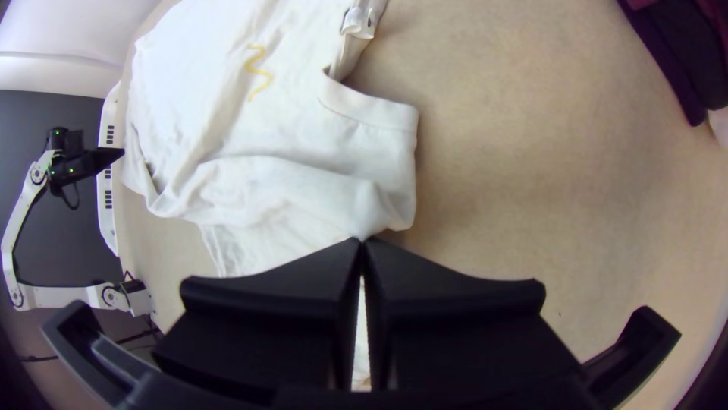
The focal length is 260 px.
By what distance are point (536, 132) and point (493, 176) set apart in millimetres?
37

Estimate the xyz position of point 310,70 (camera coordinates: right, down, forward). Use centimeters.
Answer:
(-4.0, -7.6, 17.8)

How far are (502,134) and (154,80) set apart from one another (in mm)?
494

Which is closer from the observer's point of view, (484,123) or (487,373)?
(487,373)

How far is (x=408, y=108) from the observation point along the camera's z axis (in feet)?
0.485

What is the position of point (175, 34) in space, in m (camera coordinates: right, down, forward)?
(-0.307, -0.227, 0.293)

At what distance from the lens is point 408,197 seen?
14.4 centimetres

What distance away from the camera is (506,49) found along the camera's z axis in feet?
0.420

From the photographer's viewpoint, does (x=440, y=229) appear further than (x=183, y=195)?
No

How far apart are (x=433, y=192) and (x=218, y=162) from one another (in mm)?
175

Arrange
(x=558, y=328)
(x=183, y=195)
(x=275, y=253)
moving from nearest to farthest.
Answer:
(x=558, y=328), (x=275, y=253), (x=183, y=195)

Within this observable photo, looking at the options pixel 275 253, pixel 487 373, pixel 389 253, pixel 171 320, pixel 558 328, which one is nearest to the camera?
pixel 487 373

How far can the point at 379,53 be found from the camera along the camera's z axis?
0.527 feet

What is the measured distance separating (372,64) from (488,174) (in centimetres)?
10.1

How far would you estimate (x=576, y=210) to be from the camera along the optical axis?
0.372 ft

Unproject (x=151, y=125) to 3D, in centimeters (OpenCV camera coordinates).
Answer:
(-33.5, -7.6, 30.2)

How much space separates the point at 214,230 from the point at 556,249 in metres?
0.277

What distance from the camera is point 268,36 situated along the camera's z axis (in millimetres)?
197

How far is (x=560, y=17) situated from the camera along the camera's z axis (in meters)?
0.109

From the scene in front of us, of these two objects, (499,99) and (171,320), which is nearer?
(499,99)

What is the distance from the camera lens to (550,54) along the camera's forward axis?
0.116m

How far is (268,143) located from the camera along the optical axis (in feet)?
0.623

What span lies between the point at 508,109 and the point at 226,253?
25.3 centimetres
